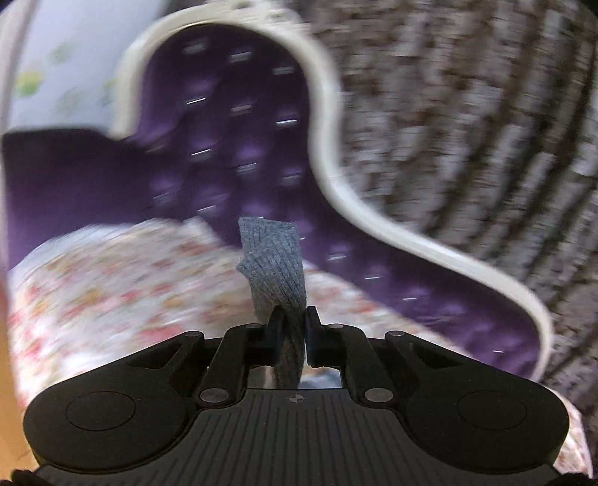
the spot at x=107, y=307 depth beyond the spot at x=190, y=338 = 0.219 m
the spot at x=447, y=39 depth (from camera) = 0.380 m
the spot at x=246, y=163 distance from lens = 0.551 m
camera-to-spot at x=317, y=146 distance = 0.562 m
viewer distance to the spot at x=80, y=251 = 0.355 m
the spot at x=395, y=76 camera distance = 0.444 m
